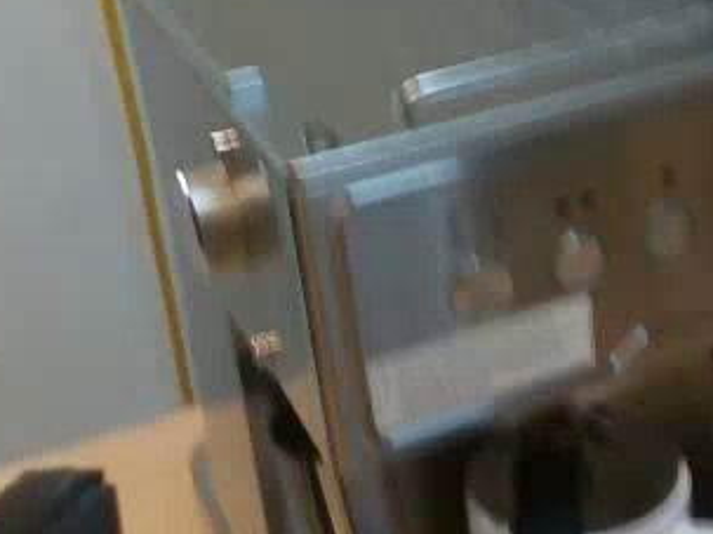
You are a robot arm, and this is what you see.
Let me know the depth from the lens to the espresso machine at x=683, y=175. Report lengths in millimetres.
402
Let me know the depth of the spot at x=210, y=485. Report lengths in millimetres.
683
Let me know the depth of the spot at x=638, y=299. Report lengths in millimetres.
415
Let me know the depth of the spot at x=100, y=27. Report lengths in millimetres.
1215
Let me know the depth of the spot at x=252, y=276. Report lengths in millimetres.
438
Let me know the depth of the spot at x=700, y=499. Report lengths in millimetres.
614
